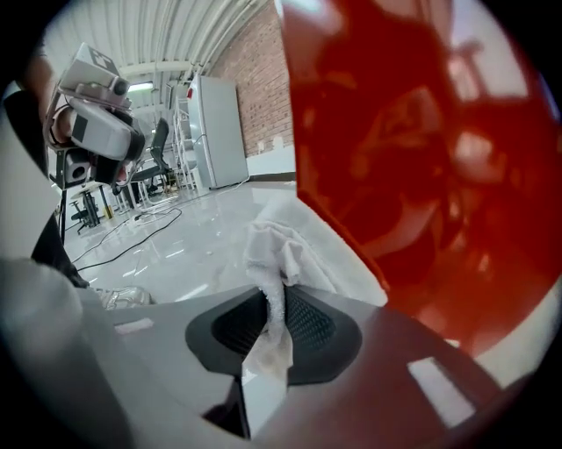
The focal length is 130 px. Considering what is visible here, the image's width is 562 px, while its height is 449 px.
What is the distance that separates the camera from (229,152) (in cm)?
154.9

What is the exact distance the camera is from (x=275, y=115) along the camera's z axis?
1.176 m

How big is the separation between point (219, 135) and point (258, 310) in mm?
1858

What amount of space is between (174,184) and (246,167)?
13.148 feet

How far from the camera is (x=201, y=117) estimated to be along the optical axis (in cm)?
117.3

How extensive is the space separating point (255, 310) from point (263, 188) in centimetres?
103.2

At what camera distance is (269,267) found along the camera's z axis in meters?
0.104

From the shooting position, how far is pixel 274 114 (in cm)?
118.0

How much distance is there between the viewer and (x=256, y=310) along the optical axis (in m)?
0.087

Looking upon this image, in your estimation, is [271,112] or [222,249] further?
[271,112]

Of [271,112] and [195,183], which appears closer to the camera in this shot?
[271,112]

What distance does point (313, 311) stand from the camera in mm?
69

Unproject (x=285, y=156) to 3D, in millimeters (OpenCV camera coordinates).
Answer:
(74, -643, 1270)

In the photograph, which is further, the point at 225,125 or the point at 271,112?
the point at 225,125

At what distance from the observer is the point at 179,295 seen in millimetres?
187

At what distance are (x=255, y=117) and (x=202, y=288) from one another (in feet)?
5.918

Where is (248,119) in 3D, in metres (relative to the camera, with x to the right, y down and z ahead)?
(-0.398, -1.317, 1.480)
